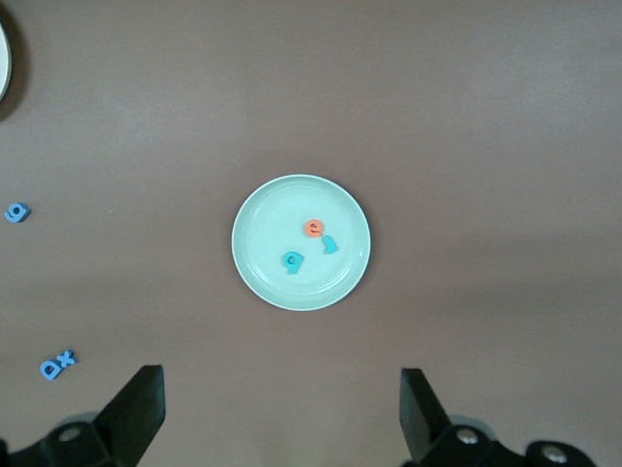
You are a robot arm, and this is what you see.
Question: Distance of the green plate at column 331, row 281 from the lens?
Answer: 0.598 m.

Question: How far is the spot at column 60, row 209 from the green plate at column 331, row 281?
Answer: 0.427 m.

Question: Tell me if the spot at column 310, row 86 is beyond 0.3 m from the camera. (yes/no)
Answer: Yes.

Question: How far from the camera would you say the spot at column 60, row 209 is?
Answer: 0.612 m.

